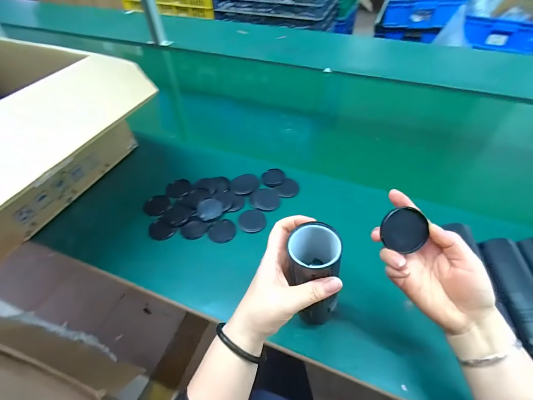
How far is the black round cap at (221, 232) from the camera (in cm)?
51.4
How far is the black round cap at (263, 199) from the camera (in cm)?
55.2
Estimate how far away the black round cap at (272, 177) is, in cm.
58.9
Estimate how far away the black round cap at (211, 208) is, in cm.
53.4
